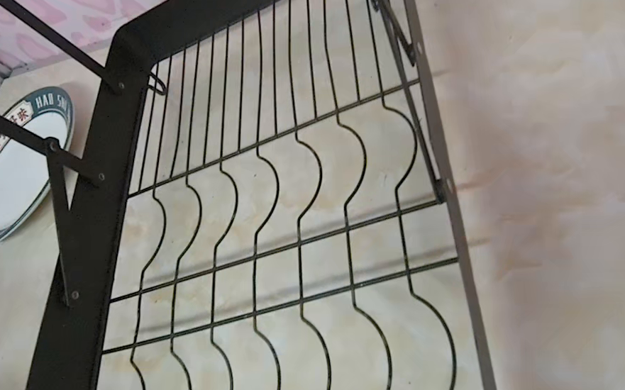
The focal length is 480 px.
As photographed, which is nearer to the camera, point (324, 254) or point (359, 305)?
point (359, 305)

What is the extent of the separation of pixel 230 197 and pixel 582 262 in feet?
0.842

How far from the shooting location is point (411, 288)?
286 mm

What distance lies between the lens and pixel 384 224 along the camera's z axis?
316mm

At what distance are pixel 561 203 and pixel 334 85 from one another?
0.629 feet

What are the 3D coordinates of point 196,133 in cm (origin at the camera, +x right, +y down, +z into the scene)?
(-10.8, -5.4, 45.1)

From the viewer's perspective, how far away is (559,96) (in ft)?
0.970

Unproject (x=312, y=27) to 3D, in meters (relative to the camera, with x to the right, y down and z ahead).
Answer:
(0.001, -0.140, 0.422)

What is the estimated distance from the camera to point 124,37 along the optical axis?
0.470 m

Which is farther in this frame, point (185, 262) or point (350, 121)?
point (185, 262)

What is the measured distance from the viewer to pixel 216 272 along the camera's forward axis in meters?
0.367

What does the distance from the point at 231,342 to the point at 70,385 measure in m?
0.115

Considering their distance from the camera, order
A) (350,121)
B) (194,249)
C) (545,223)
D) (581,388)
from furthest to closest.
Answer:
(194,249)
(350,121)
(545,223)
(581,388)

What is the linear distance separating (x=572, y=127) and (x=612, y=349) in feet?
0.403

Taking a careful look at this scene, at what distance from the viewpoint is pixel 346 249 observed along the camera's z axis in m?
0.318

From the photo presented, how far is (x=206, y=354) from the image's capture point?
34.2 cm

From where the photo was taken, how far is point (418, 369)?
0.269 meters

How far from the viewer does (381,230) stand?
1.031 ft

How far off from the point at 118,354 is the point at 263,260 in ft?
0.478

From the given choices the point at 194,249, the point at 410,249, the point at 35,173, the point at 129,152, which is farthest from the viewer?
the point at 35,173

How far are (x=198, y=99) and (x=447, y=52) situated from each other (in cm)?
24.1

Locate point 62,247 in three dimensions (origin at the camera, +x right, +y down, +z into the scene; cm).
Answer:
(-18.3, 3.6, 35.6)

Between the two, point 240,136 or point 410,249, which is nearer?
point 410,249
